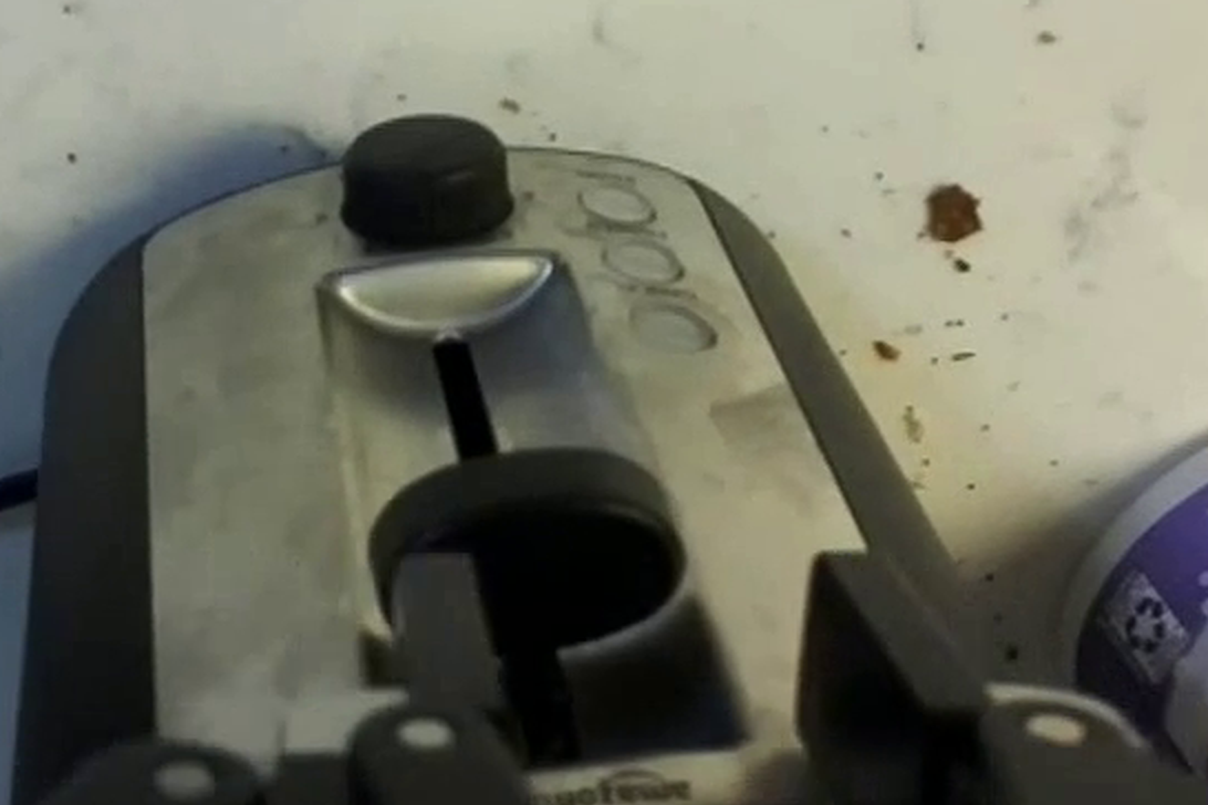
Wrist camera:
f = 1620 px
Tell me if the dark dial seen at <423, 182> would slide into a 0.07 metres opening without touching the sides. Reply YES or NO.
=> YES
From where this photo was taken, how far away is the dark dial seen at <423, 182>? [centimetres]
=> about 25.9 centimetres
